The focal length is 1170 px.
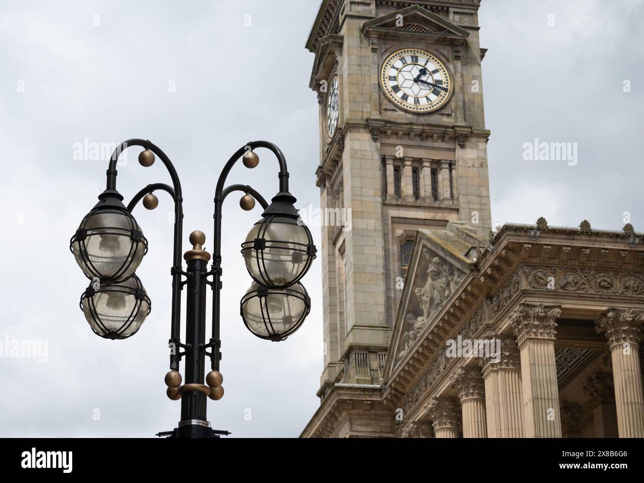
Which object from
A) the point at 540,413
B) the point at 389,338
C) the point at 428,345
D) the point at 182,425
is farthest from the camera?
the point at 389,338

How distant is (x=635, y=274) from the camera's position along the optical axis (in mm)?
33857

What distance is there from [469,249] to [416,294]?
6.41 meters

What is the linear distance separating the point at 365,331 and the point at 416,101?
13177 mm

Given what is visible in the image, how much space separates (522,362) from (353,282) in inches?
835

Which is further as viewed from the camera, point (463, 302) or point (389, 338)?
point (389, 338)

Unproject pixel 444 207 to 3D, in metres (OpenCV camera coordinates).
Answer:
(6.00, -1.65, 57.52)

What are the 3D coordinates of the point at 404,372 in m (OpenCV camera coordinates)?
(3.19, 5.06, 45.37)

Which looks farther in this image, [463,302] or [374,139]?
[374,139]

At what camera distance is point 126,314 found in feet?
46.8

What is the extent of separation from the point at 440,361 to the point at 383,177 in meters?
17.8

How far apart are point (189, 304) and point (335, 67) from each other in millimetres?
50141

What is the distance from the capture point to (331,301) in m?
60.1

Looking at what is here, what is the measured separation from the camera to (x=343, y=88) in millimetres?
59654

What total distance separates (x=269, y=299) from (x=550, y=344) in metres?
20.7

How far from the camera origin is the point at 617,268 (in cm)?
3380

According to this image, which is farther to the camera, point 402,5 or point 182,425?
point 402,5

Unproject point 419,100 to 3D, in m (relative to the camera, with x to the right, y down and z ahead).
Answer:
(4.96, -7.16, 59.58)

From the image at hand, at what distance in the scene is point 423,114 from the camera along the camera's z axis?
2332 inches

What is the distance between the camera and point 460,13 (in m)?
62.0

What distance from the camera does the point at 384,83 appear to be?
2341 inches

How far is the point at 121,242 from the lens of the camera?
13.6 meters

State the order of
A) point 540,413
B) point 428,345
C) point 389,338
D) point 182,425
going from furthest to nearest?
point 389,338 > point 428,345 > point 540,413 > point 182,425
